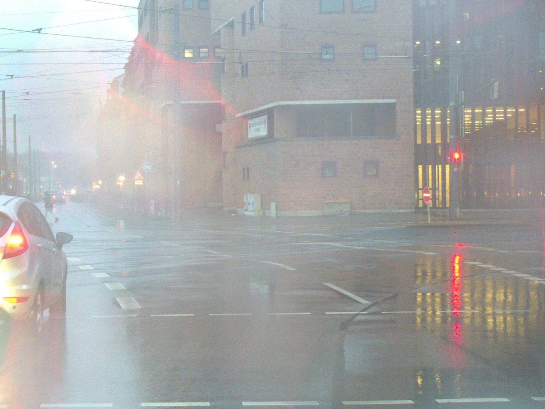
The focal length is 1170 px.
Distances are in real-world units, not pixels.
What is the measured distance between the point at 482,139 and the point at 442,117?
109 inches

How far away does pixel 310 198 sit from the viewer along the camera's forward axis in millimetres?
66763

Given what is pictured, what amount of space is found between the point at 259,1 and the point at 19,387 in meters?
64.7

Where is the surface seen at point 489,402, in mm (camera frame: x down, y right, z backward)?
(1415, 1568, -8409)

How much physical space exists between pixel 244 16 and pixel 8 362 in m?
68.8

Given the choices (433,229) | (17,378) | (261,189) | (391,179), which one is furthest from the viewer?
(261,189)

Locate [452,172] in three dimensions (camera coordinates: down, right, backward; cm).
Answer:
(-180, 1018, -6577)

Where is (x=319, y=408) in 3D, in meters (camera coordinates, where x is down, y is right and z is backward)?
(1.40, 0.33, -8.10)

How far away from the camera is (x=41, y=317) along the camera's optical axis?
11030 millimetres

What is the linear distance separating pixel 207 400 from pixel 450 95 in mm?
59084

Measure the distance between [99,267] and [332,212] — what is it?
2207 inches

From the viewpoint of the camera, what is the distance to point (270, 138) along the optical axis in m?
77.0

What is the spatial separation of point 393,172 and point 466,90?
30.9 feet

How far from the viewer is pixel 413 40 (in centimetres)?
6615

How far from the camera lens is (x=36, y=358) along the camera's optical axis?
35.6 ft

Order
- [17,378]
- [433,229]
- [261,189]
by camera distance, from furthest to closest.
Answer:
[261,189] → [433,229] → [17,378]

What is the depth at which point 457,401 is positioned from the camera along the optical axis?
8290 mm

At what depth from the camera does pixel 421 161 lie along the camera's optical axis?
66204mm

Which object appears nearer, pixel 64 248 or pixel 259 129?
pixel 64 248

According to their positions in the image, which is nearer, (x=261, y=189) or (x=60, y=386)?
(x=60, y=386)

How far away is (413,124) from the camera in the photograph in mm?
66216

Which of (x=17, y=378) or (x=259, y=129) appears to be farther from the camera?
(x=259, y=129)

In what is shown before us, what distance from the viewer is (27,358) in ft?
35.3
